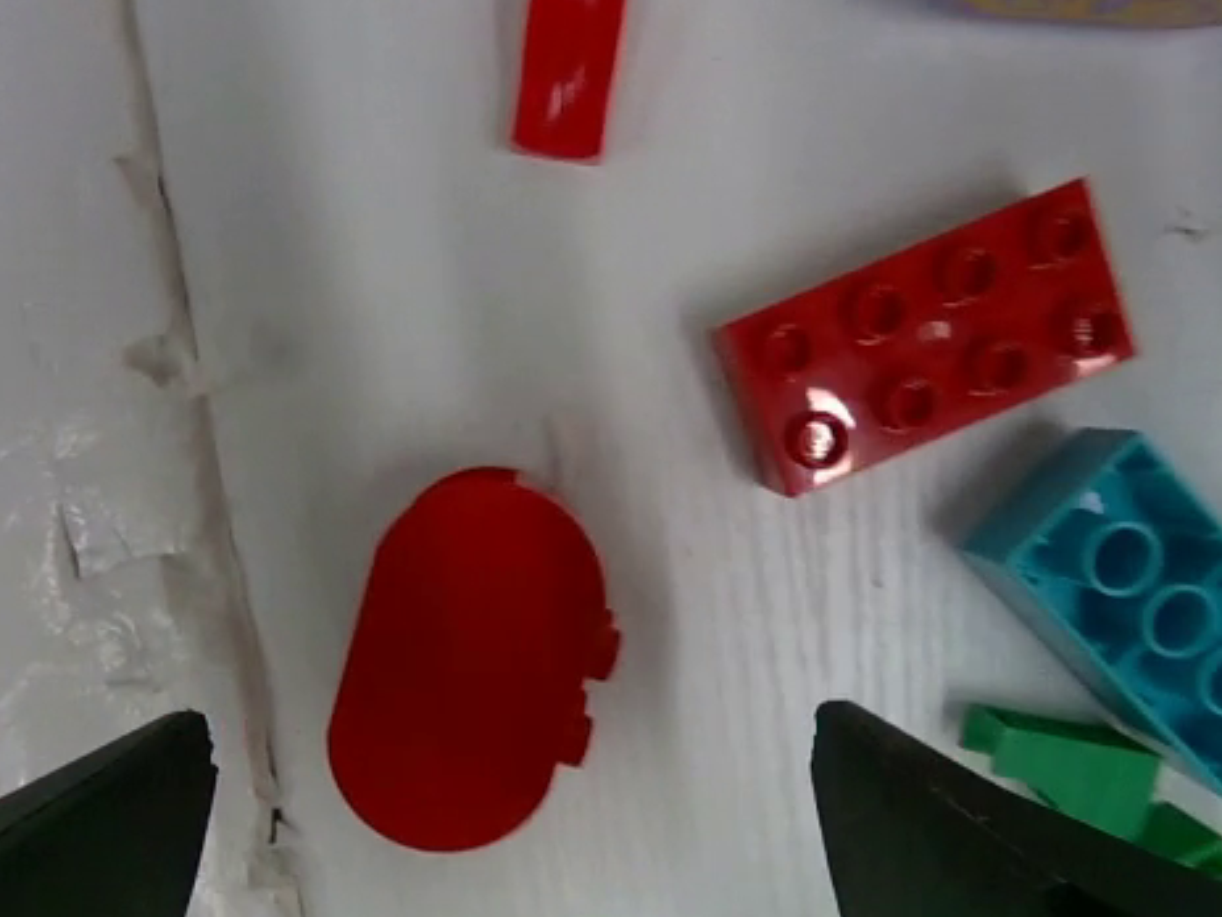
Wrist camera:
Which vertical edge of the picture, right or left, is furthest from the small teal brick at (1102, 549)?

left

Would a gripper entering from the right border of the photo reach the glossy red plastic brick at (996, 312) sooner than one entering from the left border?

yes

